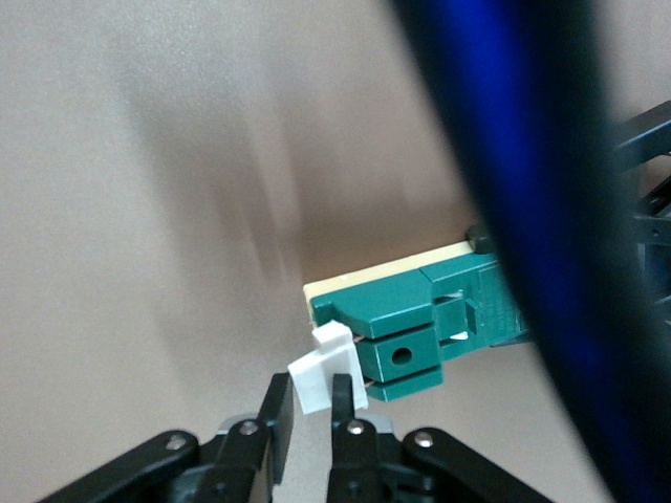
Q1. Ranking the surface at (300, 459) and the surface at (431, 28) by distance from the camera, which comes out farther?
[A] the surface at (431, 28) [B] the surface at (300, 459)
A1. [B]

Q2. The surface at (606, 155) further away than the load switch at (419, 325)?
[A] No [B] Yes
A2. [B]

Q3. Q: distance between the surface at (431, 28) and the load switch at (419, 325)?
[A] 125 millimetres [B] 248 millimetres
A3. [A]

Q4. Is the surface at (28, 59) nearer to the point the photo was taken from than the surface at (606, 299)?
[A] Yes [B] No
A4. [A]

Q5. What's the distance from my viewpoint to the surface at (599, 26)?
[A] 184 millimetres [B] 329 millimetres
A5. [A]

Q6. Need depth of the surface at (539, 97) from the camera.
[A] 185 millimetres [B] 107 millimetres
A6. [A]

